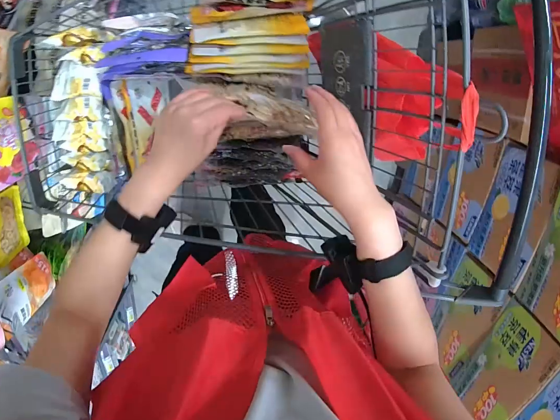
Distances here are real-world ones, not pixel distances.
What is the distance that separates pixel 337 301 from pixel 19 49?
72.5 cm

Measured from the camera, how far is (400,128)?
49.2cm

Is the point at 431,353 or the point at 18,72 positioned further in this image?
the point at 18,72

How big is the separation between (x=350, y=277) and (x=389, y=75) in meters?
0.297

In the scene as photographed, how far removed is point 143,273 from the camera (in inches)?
55.98

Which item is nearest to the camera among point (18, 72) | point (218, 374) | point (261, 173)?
point (218, 374)

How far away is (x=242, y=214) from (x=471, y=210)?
2.761ft

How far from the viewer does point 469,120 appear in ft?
0.947

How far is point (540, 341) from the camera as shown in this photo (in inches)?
18.64

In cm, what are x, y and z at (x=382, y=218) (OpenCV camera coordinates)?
(10.4, 0.9, 31.6)

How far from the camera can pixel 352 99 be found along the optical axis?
0.499 m

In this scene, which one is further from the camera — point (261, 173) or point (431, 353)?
point (261, 173)

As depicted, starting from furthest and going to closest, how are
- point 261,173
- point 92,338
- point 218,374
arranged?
point 261,173 → point 92,338 → point 218,374

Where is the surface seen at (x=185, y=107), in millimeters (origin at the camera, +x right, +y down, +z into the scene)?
(-99, -108, 314)

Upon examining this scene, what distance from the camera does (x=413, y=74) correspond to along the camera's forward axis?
1.329ft

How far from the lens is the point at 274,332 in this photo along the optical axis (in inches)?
12.61

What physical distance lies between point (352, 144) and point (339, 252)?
0.122 metres

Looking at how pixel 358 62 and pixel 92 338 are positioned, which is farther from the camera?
pixel 358 62

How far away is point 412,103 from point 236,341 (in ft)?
1.383

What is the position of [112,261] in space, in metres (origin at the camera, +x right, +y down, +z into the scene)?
(-0.178, 0.057, 0.305)

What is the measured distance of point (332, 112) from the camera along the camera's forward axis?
0.334 metres

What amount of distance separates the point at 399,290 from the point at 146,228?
0.290 metres

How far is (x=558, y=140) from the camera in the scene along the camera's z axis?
534 millimetres
